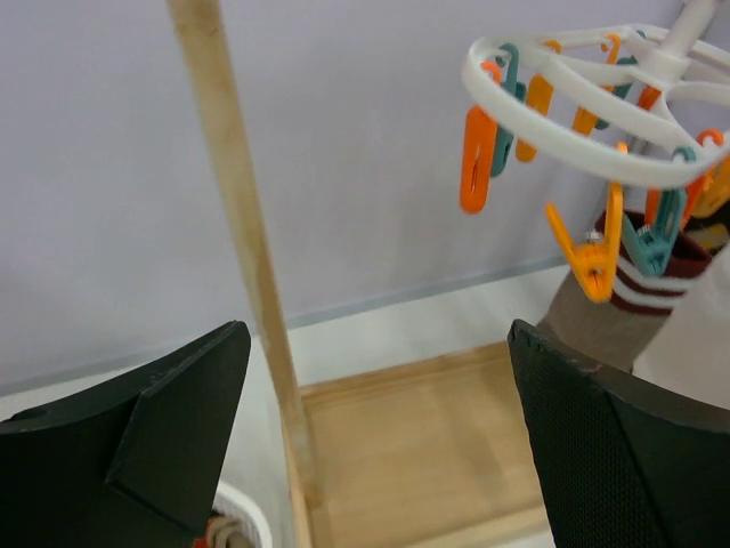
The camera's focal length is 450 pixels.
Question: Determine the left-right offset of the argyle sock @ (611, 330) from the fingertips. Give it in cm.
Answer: right 16.9 cm

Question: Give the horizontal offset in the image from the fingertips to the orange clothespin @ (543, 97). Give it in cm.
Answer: right 10.8 cm

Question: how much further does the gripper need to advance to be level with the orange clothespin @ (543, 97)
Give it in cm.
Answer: about 19.0 cm

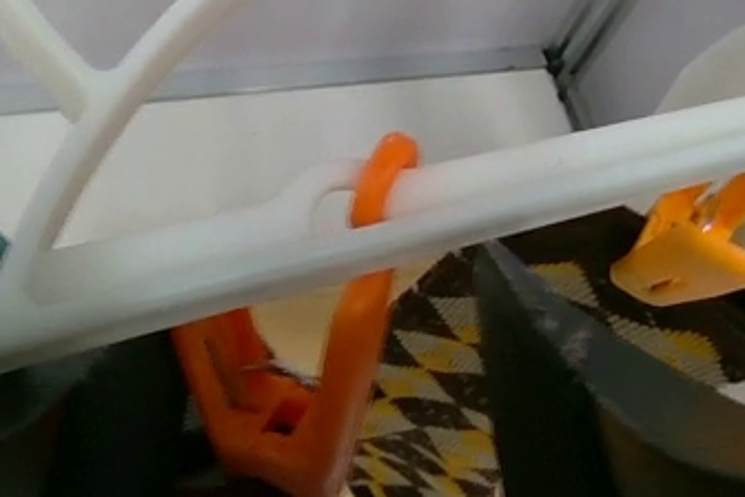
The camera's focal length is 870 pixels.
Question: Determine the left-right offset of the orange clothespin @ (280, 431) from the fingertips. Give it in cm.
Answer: left 0.8 cm

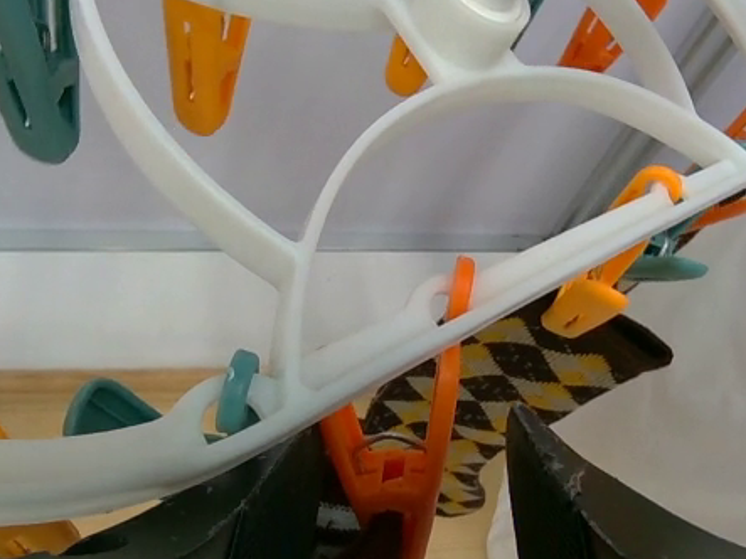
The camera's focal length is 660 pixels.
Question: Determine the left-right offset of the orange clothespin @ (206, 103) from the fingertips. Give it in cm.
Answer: left 6.1 cm

